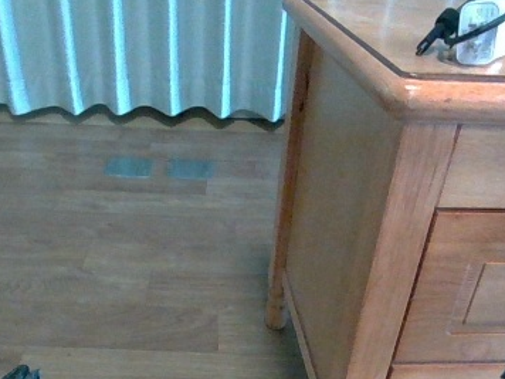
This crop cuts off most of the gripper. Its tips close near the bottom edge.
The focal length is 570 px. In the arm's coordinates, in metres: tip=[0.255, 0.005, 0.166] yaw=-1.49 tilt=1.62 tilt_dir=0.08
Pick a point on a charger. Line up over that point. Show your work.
Charger: at (481, 30)
Going straight down, the gripper lands: below the image
Gap right in the image ≈ 0.157 m
Gap up in the image ≈ 0.297 m
Image right, in the arm's axes = (cos(yaw), sin(yaw)) = (cos(-1.49), sin(-1.49)) = (0.081, -0.997)
Image up, in the arm's axes = (-sin(yaw), cos(yaw)) = (0.997, 0.081)
Move = gap right × image right + gap up × image up = 0.157 × (0.081, -0.997) + 0.297 × (0.997, 0.081) = (0.309, -0.132) m
New position = tip + move = (0.255, 0.005) + (0.309, -0.132) = (0.564, -0.127) m
Distance to move = √(0.309² + (-0.132)²) = 0.336 m
Already lined up (within 0.02 m)? 0.336 ≥ 0.02, so no
